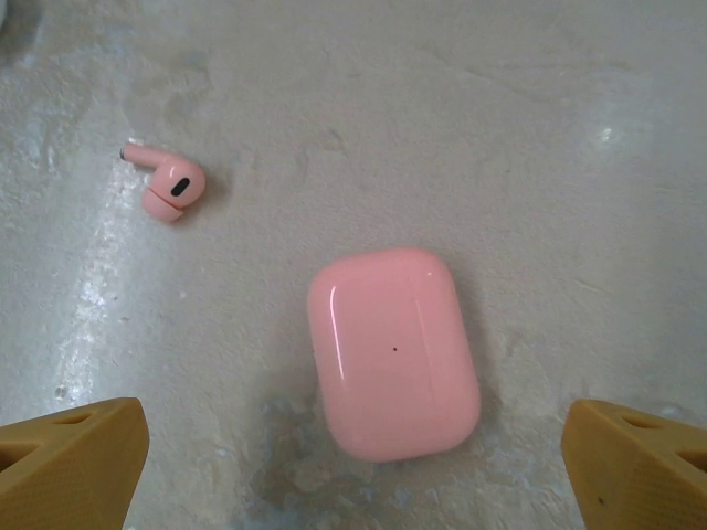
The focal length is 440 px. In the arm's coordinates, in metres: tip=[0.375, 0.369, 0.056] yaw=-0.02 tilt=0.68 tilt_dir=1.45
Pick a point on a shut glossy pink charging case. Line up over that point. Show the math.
Shut glossy pink charging case: pixel (394, 353)
Going straight down, the gripper lands at: (346, 406)
Offset right in the picture ~ 0.013 m
Offset up in the picture ~ 0.014 m
Picture right, in the arm's axes = (cos(yaw), sin(yaw)) = (cos(-0.02), sin(-0.02)) = (1.000, -0.020)
Picture up, in the arm's axes = (-sin(yaw), cos(yaw)) = (0.020, 1.000)
Move = offset right * picture right + offset up * picture up = 0.013 * (1.000, -0.020) + 0.014 * (0.020, 1.000) = (0.013, 0.014) m
Target = tip + move = (0.375, 0.369) + (0.013, 0.014) = (0.388, 0.383) m
Distance to move = sqrt(0.013**2 + 0.014**2) = 0.019 m
Lined up before the move (within 0.02 m)? 0.019 < 0.02, so yes
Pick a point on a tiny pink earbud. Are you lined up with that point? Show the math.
Tiny pink earbud: pixel (166, 190)
Going straight down, the gripper lands at: (346, 406)
Offset right in the picture ~ -0.057 m
Offset up in the picture ~ 0.064 m
Picture right, in the arm's axes = (cos(yaw), sin(yaw)) = (cos(-0.02), sin(-0.02)) = (1.000, -0.020)
Picture up, in the arm's axes = (-sin(yaw), cos(yaw)) = (0.020, 1.000)
Move = offset right * picture right + offset up * picture up = -0.057 * (1.000, -0.020) + 0.064 * (0.020, 1.000) = (-0.056, 0.065) m
Target = tip + move = (0.375, 0.369) + (-0.056, 0.065) = (0.319, 0.434) m
Distance to move = sqrt((-0.056)**2 + 0.065**2) = 0.086 m
Lined up (within 0.02 m)? 0.086 >= 0.02, so no
